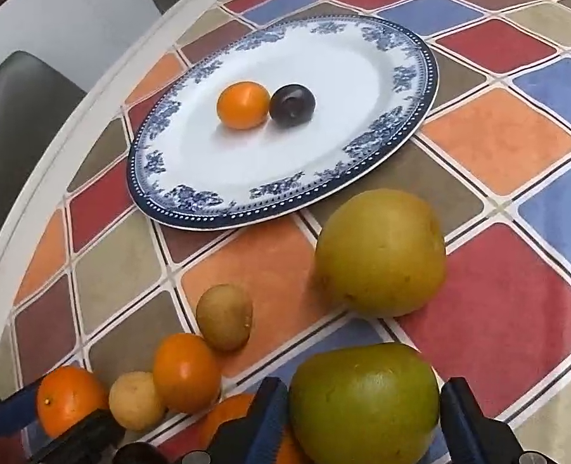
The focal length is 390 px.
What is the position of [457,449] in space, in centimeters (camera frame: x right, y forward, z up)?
(4.3, 8.4, -5.7)

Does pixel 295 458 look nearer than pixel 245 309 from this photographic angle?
Yes

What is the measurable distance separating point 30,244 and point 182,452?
254mm

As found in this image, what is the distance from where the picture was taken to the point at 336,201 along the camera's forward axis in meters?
0.20

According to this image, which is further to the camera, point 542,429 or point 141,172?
point 141,172

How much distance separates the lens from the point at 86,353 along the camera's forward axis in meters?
0.21

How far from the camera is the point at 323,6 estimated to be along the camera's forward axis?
0.34 m

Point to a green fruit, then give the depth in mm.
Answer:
[364, 410], 98 mm

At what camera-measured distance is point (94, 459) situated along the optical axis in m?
0.14

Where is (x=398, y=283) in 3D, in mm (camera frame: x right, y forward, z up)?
(38, 125, -17)

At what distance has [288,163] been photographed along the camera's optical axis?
22.1 cm

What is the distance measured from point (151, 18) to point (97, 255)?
1.11 metres

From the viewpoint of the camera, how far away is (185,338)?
0.16 m

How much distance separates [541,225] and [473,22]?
0.20m

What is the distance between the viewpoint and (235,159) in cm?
24.1

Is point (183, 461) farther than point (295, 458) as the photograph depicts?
No

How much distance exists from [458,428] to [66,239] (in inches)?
11.69

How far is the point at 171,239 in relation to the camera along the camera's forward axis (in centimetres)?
22.7
